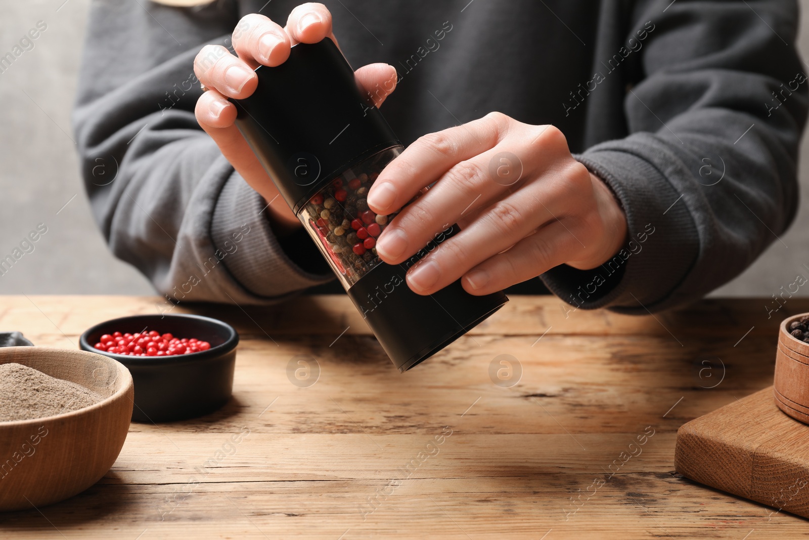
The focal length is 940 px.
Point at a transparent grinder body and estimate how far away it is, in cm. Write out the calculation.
Location: (350, 218)
Edge pixels: (343, 287), (364, 160)
Span in pixels = √((364 - 343)² + (287 - 160)²) = 129 px
Physical span ≈ 6.8 cm
Distance = focal length · physical span / span in pixels = 940 · 6.8 / 129 = 49.6 cm
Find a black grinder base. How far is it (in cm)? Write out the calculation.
Location: (417, 314)
Edge pixels: (354, 304), (501, 306)
Span in pixels = √((501 - 354)² + (306 - 304)²) = 147 px
Physical span ≈ 7.7 cm
Distance = focal length · physical span / span in pixels = 940 · 7.7 / 147 = 49.2 cm
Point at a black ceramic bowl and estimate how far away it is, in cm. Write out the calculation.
Location: (178, 371)
Edge pixels: (79, 341), (231, 380)
Span in pixels = √((231 - 79)² + (380 - 341)²) = 157 px
Physical span ≈ 9.1 cm
Distance = focal length · physical span / span in pixels = 940 · 9.1 / 157 = 54.5 cm
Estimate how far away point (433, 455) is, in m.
0.516
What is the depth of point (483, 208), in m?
0.511
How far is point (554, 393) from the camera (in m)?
0.606
